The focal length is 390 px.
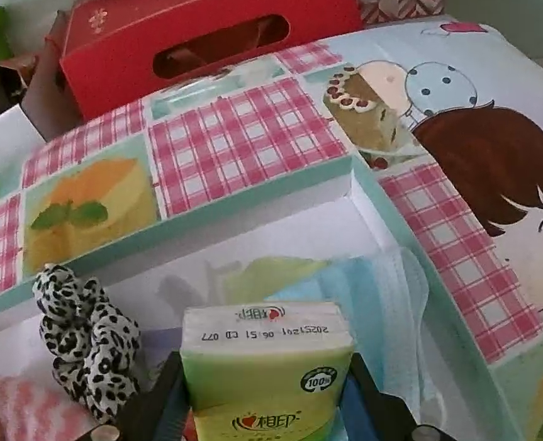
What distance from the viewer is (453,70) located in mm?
271

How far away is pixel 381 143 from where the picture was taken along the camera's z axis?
0.807 ft

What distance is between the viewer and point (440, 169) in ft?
0.739

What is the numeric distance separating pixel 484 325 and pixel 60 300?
0.206 meters

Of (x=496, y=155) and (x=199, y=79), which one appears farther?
(x=199, y=79)

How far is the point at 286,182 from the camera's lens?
204 millimetres

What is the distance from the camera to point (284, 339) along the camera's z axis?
3.91 inches

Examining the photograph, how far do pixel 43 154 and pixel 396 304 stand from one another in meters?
0.313

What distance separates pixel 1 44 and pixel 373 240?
2.045 feet

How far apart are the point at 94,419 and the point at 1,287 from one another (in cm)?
15.3

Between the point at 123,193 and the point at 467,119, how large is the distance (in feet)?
0.803

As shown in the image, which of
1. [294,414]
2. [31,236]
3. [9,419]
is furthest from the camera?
[31,236]

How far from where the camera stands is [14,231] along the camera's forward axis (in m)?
0.257

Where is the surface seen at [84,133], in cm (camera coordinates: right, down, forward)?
(-16.3, -8.0, 30.6)

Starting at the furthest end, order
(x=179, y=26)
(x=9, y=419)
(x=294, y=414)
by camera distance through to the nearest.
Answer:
1. (x=179, y=26)
2. (x=9, y=419)
3. (x=294, y=414)

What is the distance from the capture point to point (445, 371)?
14.2 cm

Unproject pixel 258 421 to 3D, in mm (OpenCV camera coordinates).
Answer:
(-3, 59, 104)

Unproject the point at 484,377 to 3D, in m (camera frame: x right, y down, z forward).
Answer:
(0.087, 0.061, 0.129)

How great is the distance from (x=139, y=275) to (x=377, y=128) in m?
0.181

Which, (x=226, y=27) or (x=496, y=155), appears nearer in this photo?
(x=496, y=155)

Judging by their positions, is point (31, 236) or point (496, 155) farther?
point (31, 236)

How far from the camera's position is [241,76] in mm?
312

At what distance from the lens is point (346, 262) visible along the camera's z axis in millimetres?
177
